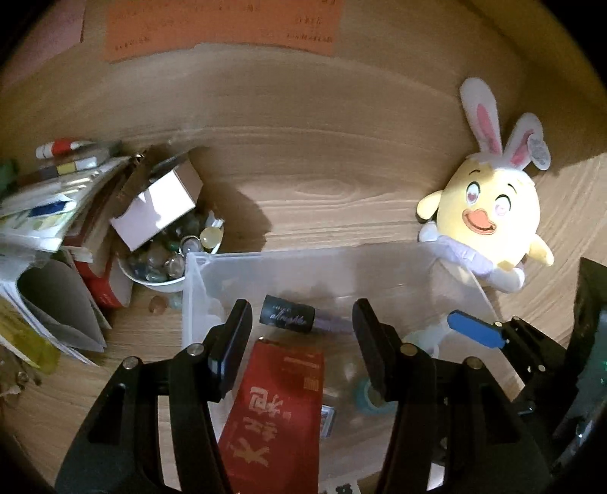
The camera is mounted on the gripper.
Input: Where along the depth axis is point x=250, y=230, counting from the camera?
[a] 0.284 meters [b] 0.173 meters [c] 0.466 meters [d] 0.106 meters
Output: [a]
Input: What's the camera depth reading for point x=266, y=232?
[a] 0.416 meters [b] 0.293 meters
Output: [b]
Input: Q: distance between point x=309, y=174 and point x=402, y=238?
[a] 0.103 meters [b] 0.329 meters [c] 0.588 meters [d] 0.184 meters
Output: [d]
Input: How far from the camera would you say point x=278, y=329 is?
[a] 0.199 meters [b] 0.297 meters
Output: [a]
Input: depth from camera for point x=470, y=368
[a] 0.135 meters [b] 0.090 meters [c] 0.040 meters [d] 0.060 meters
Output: [d]
